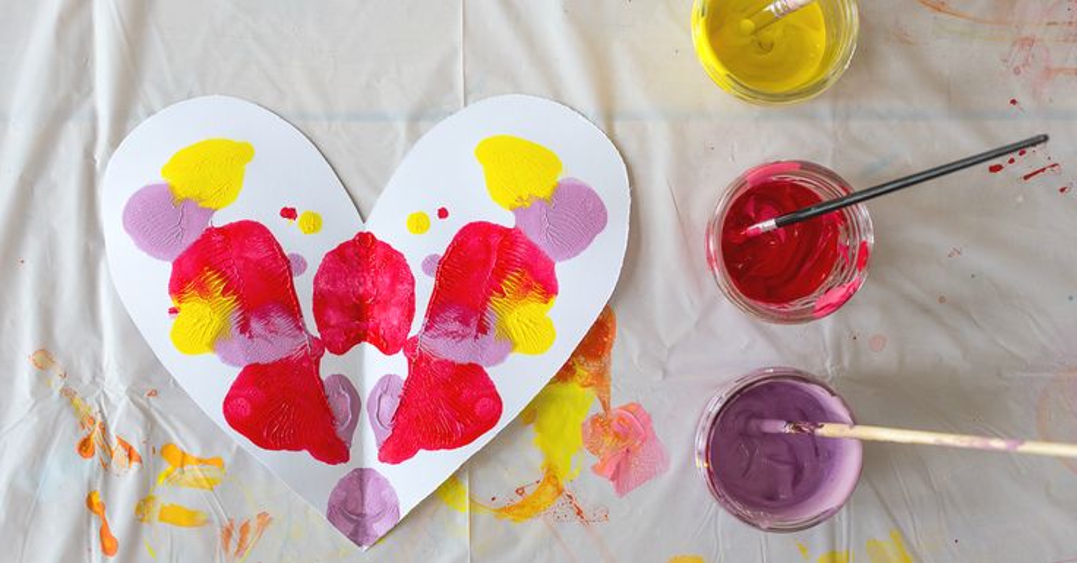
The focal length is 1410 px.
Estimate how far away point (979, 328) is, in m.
0.597
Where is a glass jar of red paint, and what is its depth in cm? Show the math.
Location: (787, 250)
Edge pixels: (723, 195), (853, 293)
Span in pixels = sqrt((853 - 723)^2 + (293 - 195)^2) = 163 px
Actual span ≈ 6.6 cm
Depth = focal length * actual span / span in pixels = 1410 * 6.6 / 163 = 57.1 cm
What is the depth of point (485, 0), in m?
0.588
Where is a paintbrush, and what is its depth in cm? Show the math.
Location: (886, 187)
Edge pixels: (742, 234), (1047, 138)
Span in pixels = sqrt((1047 - 742)^2 + (234 - 138)^2) = 320 px
Actual span ≈ 12.0 cm
Depth = focal length * actual span / span in pixels = 1410 * 12.0 / 320 = 52.9 cm
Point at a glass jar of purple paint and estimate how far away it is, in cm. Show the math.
Location: (776, 458)
Edge pixels: (723, 386), (828, 516)
Span in pixels = sqrt((828 - 723)^2 + (516 - 386)^2) = 167 px
Actual span ≈ 6.7 cm
Depth = focal length * actual span / span in pixels = 1410 * 6.7 / 167 = 56.6 cm
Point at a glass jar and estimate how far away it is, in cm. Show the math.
Location: (846, 243)
Edge pixels: (744, 173), (843, 303)
Span in pixels = sqrt((843 - 744)^2 + (303 - 173)^2) = 163 px
Actual span ≈ 6.6 cm
Depth = focal length * actual span / span in pixels = 1410 * 6.6 / 163 = 57.1 cm
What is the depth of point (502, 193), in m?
0.580
